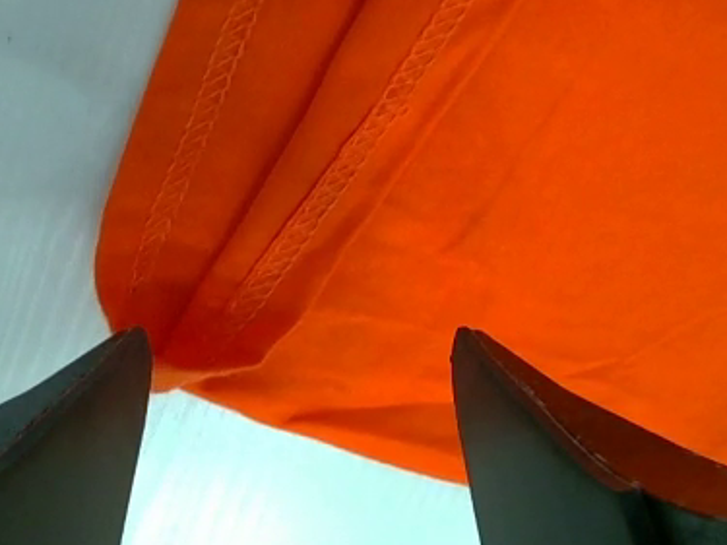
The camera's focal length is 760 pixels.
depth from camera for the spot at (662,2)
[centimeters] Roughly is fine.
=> 18 centimeters
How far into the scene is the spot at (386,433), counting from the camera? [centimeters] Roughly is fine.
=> 21 centimeters
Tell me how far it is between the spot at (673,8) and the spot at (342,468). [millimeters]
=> 145 millimeters
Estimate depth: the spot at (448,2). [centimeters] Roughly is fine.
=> 17 centimeters
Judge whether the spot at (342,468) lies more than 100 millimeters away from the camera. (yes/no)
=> yes
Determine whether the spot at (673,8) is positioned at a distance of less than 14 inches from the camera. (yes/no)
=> yes
